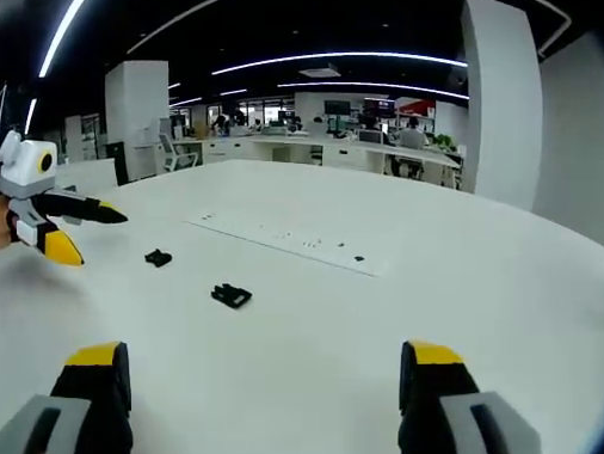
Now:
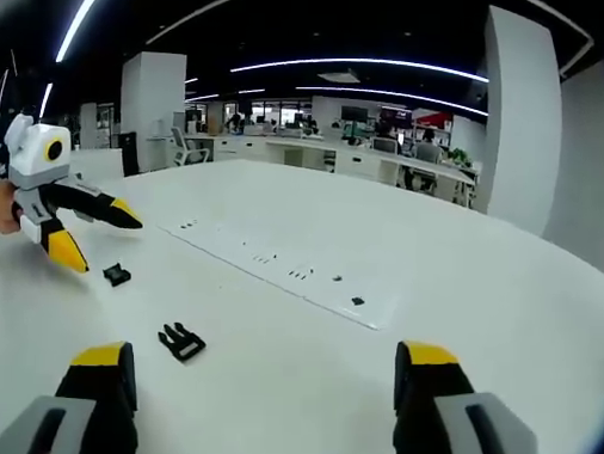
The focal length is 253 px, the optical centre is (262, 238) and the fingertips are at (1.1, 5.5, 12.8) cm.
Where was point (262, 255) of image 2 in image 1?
[277, 233]
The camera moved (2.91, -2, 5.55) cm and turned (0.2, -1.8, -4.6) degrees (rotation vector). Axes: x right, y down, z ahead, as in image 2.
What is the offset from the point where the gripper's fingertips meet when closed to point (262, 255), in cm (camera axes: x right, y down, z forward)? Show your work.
Match in image 1: (277, 233)
Lens distortion: small
Without the rotation = (277, 233) rotated by (-0.2, 1.8, 4.6) degrees = (285, 235)
Disparity in x = 285 - 262 = 23 px
Pixels from centre = 285 - 262 = 23 px
Depth = (focal length * move right - pixels from centre * move ahead) / disparity = (253 * 2.91 - 23 * 5.55) / 23 = (736.23 - 127.65) / 23 = 608.58 / 23 = 26.5 cm
Right of the camera = (x - centre x) * depth / focal length = (262 - 262) * 26.5 / 253 = 0.0 cm
Down from the camera = (y - centre y) * depth / focal length = (255 - 238) * 26.5 / 253 = 1.8 cm
From the fingertips = (right, down, depth) - fingertips = (0.0, 1.8, 26.5) - (1.1, 5.5, 12.8) = (-1.1, -3.7, 13.7) cm
Would closing now pinch that exact spot? no
